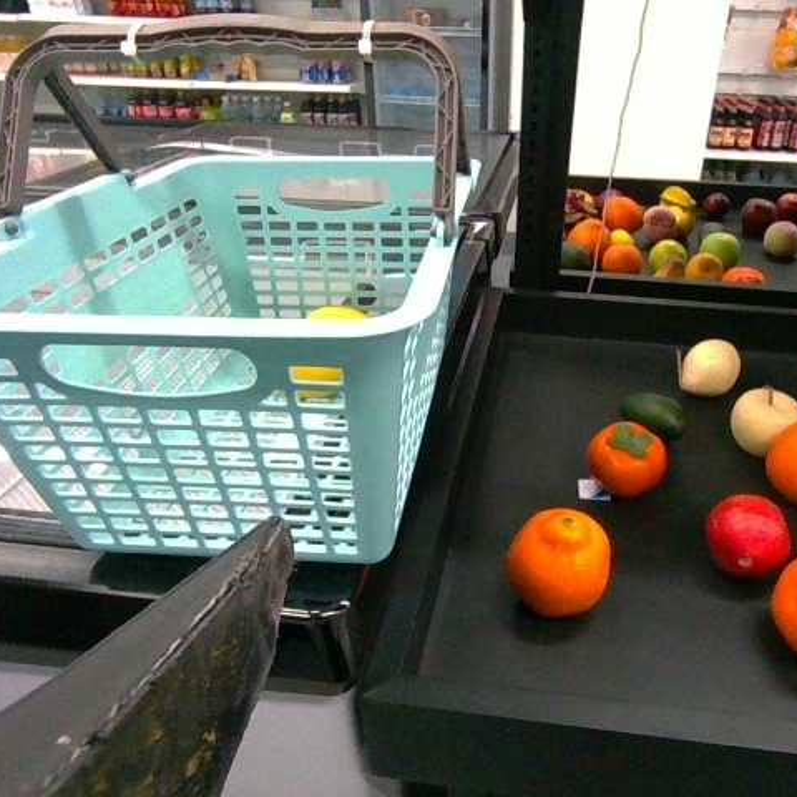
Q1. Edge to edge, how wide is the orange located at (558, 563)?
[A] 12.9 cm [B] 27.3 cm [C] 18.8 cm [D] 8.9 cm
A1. D

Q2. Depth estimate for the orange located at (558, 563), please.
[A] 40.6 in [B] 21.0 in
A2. B

